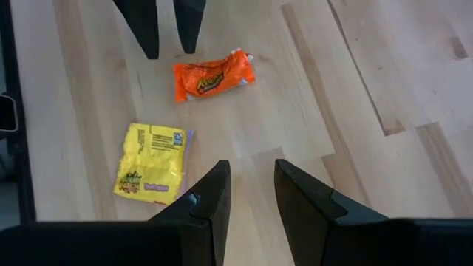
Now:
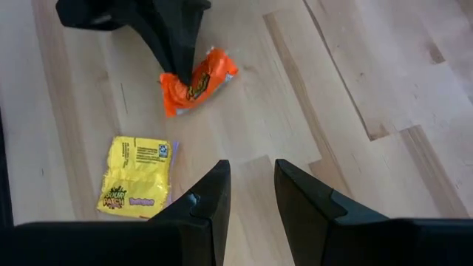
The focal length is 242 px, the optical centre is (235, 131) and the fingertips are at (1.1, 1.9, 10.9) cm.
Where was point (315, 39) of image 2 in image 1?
[333, 32]
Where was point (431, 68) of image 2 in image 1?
[453, 64]
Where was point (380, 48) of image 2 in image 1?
[401, 42]
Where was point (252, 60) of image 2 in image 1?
[268, 51]
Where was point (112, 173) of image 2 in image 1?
[128, 158]
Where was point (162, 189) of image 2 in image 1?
[176, 176]
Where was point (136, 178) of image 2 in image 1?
[151, 164]
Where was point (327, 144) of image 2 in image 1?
[341, 138]
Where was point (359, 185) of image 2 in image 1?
[372, 178]
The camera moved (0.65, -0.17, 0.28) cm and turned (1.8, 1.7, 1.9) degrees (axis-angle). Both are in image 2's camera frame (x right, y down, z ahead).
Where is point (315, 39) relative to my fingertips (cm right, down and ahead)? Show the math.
Same point in image 1: (333, 32)
Lens distortion: small
Without the rotation = (333, 32) rotated by (-1.8, -1.7, -1.9) degrees = (320, 39)
Disparity in x = 320 - 315 = 5 px, too small to triangulate
Depth ≈ 23.4 cm
Right of the camera = (x - centre x) * depth / focal length = (315 - 235) * 23.4 / 242 = 7.7 cm
Down from the camera = (y - centre y) * depth / focal length = (39 - 131) * 23.4 / 242 = -8.9 cm
From the fingertips = (right, down, depth) - fingertips = (7.7, -8.9, 23.4) - (1.1, 1.9, 10.9) = (6.6, -10.8, 12.5) cm
Would closing now pinch that exact spot? no
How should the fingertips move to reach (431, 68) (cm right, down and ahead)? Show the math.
Same point in image 1: (453, 64)
Lens distortion: small
Without the rotation = (453, 64) rotated by (-1.8, -1.7, -1.9) degrees = (436, 67)
Disparity in x = 436 - 431 = 5 px, too small to triangulate
Depth ≈ 21.1 cm
Right of the camera ≈ 17.4 cm
Down from the camera ≈ -5.6 cm
From the fingertips = (right, down, depth) - fingertips = (17.4, -5.6, 21.1) - (1.1, 1.9, 10.9) = (16.3, -7.5, 10.2) cm
Would closing now pinch that exact spot? no
